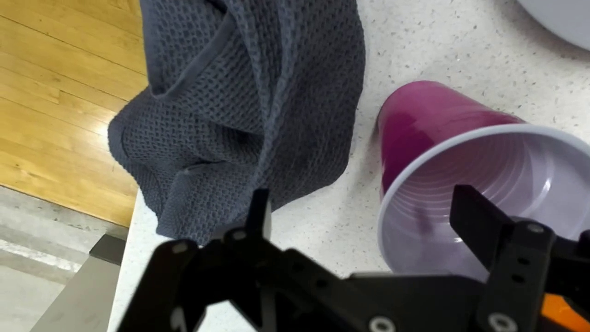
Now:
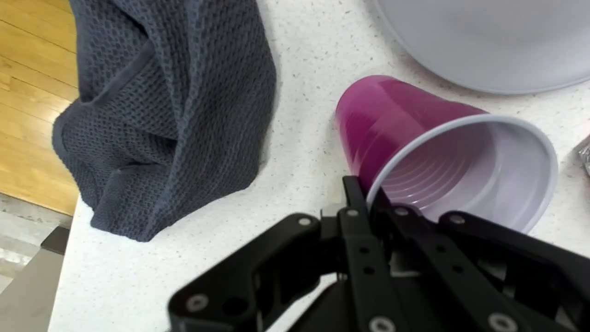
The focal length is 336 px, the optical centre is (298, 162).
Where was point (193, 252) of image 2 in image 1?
hidden
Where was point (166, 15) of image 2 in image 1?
out of view
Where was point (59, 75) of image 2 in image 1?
[103, 87]
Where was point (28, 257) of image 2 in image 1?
[78, 264]
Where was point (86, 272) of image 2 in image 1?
hidden
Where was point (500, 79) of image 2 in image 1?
out of view
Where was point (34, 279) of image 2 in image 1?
[85, 285]
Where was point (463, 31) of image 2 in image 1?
out of view
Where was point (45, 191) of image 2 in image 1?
[93, 200]
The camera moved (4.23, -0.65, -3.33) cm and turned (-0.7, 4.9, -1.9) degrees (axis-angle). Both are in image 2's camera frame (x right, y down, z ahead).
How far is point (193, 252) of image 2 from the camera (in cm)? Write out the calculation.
In image 1: hidden, so can't triangulate
Estimated depth ≈ 35.9 cm
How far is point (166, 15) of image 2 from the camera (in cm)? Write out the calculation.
In image 1: out of view, so can't triangulate
Estimated depth ≈ 19.8 cm
